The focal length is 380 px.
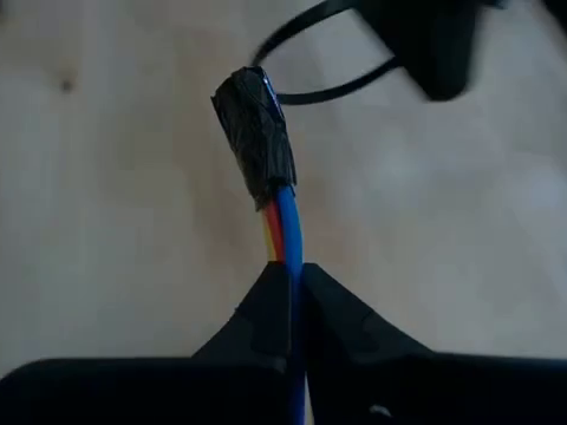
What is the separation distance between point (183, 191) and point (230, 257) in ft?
0.107

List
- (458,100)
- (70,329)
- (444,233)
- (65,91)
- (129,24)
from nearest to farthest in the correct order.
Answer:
(70,329) < (65,91) < (129,24) < (444,233) < (458,100)

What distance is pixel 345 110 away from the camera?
22.0 cm

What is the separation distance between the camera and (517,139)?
0.290 metres

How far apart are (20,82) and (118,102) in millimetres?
37

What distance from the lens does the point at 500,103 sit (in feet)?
0.997

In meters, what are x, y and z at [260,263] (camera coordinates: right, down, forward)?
(-0.009, 0.020, 0.152)

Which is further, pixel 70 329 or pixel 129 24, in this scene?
pixel 129 24

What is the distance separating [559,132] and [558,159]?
3.6 centimetres

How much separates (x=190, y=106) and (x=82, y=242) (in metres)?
0.080

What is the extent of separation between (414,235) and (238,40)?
0.455 ft

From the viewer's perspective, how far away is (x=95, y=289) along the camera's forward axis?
0.393 feet

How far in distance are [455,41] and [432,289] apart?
0.369 feet

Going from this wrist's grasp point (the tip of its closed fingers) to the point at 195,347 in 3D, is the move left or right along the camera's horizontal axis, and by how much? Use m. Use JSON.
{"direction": "left", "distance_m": 0.030}

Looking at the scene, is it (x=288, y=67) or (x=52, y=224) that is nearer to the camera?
(x=52, y=224)

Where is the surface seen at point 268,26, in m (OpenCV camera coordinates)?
(-0.009, -0.109, 0.224)

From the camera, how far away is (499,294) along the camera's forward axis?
209mm

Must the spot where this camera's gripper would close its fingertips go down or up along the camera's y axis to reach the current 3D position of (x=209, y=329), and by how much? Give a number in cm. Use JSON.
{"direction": "down", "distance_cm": 2.2}

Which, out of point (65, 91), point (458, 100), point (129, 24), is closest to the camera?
point (65, 91)

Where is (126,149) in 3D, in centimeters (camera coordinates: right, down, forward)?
(-6.2, -2.5, 14.7)

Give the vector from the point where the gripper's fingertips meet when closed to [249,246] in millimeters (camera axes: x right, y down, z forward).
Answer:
(-14, -6, 44)

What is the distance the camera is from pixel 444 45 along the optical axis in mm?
126

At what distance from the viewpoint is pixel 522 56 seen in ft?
1.196

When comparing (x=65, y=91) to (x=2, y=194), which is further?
(x=65, y=91)

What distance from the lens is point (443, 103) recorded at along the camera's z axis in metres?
0.268

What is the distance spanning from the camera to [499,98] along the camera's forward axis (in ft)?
1.004

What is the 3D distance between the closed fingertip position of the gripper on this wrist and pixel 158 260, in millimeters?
51
